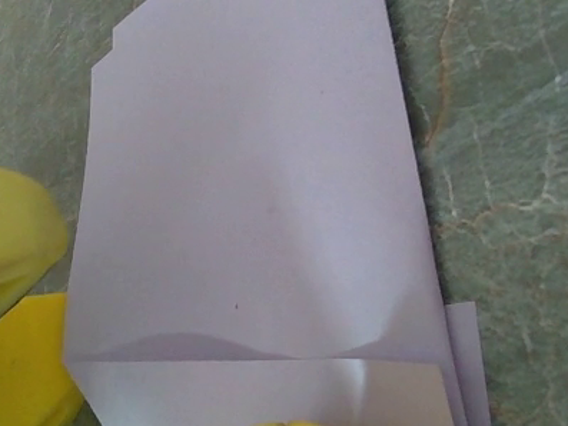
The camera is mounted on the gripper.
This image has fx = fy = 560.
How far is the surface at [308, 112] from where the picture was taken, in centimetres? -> 11.0 cm
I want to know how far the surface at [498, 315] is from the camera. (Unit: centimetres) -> 7.9 cm
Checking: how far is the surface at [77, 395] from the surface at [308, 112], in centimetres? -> 9.5 cm
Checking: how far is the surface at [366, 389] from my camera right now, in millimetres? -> 90 mm
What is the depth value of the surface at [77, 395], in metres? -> 0.143 m
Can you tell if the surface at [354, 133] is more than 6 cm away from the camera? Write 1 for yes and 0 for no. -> 1
